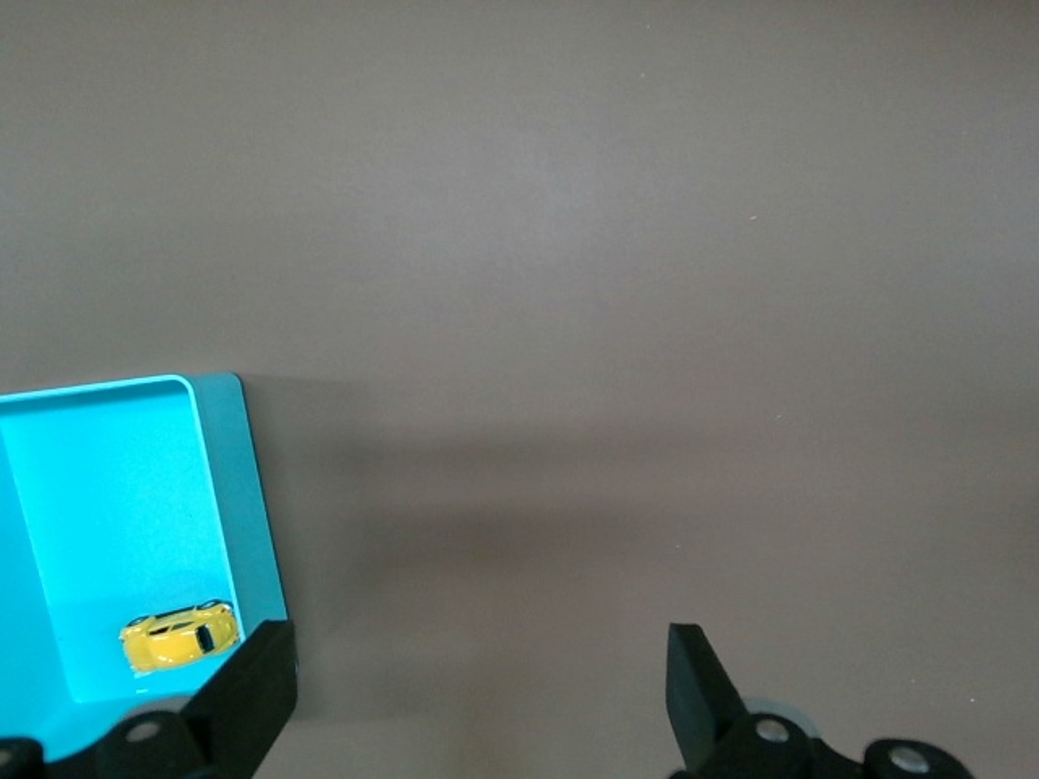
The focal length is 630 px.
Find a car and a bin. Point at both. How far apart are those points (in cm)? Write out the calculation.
Car: pixel (179, 638), depth ~ 55.8 cm
Bin: pixel (114, 487), depth ~ 57.9 cm
Gap across the image ~ 15.0 cm
Depth gap = 57.9 - 55.8 = 2.1 cm
Straight-line distance = sqrt(gap across the image**2 + depth gap**2) = sqrt(15.0**2 + 2.1**2) = 15.1 cm
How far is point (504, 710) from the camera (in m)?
0.62
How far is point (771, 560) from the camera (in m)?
0.60
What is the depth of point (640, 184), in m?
0.54
